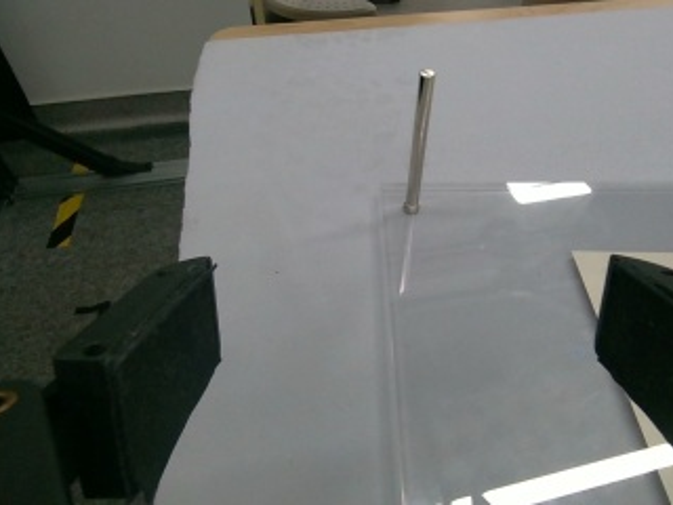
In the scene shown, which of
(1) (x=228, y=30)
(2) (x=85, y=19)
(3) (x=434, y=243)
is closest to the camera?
(3) (x=434, y=243)

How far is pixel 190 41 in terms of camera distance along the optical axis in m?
1.27

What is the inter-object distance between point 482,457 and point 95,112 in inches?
58.77

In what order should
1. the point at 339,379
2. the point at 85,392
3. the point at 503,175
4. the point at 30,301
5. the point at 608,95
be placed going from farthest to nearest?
the point at 30,301 → the point at 608,95 → the point at 503,175 → the point at 339,379 → the point at 85,392

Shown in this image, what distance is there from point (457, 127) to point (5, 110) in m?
1.17

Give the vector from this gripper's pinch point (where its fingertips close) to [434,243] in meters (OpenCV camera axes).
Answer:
(0.030, -0.012, 0.096)

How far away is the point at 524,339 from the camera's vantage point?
0.17 metres

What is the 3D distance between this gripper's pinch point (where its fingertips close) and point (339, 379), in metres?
0.07

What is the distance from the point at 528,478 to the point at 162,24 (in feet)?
4.52

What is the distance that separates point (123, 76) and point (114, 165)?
0.28m

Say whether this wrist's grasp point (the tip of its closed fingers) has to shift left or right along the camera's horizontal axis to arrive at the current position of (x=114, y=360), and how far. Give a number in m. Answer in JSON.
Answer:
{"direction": "left", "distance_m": 0.045}

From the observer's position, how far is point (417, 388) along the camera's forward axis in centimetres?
16.1

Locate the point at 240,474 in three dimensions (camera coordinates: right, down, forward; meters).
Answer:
(-0.030, 0.069, 0.144)

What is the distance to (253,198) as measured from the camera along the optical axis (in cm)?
23.3

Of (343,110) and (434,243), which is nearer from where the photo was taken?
(434,243)

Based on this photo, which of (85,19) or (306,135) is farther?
(85,19)

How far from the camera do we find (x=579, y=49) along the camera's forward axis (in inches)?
13.49

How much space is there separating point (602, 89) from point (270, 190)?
0.24 meters

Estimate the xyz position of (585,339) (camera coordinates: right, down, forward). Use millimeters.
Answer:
(97, 34, 171)

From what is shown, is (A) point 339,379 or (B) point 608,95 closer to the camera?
(A) point 339,379

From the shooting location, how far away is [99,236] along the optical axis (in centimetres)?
110.1

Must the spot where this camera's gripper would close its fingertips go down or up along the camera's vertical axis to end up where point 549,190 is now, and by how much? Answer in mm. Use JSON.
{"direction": "up", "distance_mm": 40}

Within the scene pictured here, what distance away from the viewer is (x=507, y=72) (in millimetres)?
319

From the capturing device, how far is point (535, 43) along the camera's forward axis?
1.147ft

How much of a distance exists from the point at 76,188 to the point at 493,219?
1265 millimetres

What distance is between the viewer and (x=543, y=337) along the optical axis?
173 mm

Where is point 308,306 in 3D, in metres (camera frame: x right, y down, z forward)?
(-0.011, 0.022, 0.187)
